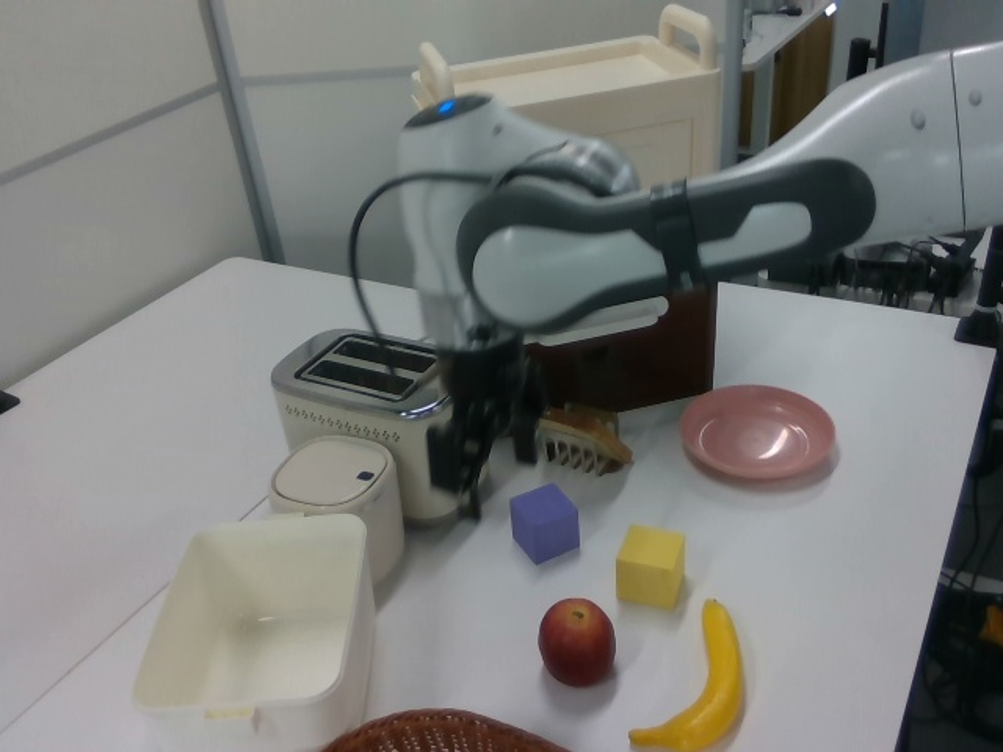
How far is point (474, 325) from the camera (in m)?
0.741
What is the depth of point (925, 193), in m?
0.567
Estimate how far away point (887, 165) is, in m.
0.560
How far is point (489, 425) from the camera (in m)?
0.807
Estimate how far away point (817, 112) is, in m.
0.592
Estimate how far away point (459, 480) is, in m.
0.795
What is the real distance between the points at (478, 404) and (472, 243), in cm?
21.2
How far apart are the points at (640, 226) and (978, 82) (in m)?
0.207
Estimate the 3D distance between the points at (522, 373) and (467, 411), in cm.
5.5
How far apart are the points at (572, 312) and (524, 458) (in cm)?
30.8
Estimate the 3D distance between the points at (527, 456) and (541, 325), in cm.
29.2
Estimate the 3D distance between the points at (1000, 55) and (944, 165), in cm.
7.0
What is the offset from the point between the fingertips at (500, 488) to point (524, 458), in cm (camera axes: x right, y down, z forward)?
2.2, -2.5, 2.7
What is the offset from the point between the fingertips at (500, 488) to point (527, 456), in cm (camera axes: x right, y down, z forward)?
2.5, -2.7, 2.3
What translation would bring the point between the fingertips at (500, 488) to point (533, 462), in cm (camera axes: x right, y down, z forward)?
3.1, -2.1, 2.2
